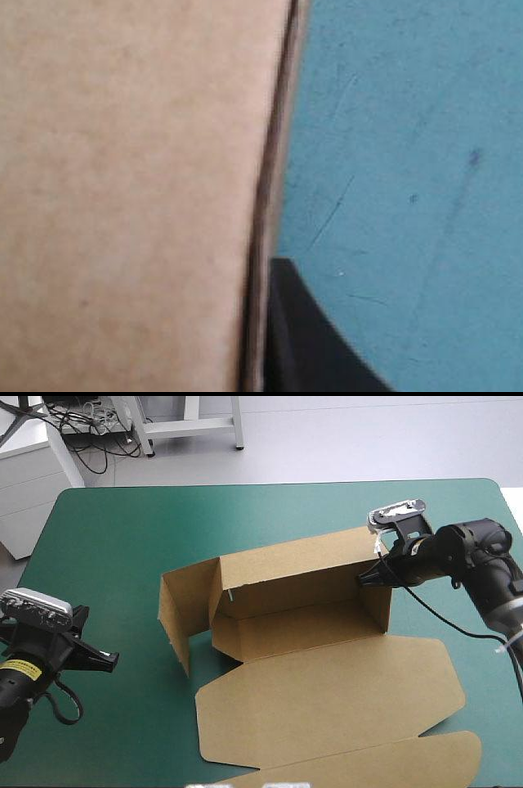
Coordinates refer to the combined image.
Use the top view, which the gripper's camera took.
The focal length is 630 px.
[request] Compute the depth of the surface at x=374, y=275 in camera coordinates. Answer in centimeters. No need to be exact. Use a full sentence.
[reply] Seen from the camera, the surface at x=374, y=275 lies at a depth of 32 cm.
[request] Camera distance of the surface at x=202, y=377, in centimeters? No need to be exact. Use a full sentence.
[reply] From the lens, the surface at x=202, y=377 is about 8 cm away.
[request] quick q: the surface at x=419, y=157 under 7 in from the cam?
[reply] Nope.
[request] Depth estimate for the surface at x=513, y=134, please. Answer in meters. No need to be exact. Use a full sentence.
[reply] In camera coordinates, the surface at x=513, y=134 has a depth of 0.33 m.
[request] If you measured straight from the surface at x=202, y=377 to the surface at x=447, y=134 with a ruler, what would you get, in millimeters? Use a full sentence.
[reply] Measured point to point, the surface at x=202, y=377 and the surface at x=447, y=134 are 271 mm apart.
